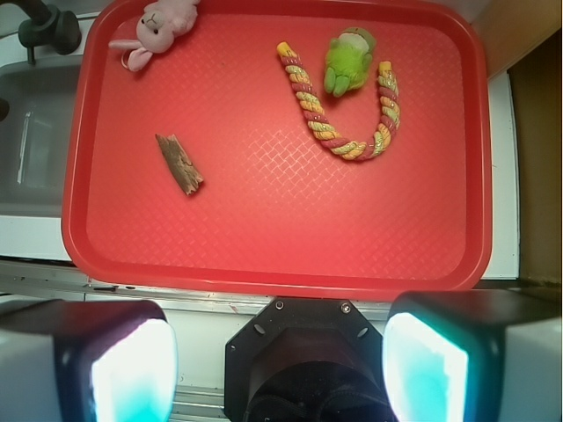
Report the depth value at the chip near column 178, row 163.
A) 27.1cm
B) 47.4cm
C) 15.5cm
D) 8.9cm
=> A
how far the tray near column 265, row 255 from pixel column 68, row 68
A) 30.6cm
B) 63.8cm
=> A
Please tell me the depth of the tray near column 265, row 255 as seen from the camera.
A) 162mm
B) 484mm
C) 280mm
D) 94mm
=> C
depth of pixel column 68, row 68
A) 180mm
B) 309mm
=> B
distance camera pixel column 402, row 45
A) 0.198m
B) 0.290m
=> B
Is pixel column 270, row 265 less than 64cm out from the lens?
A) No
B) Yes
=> B
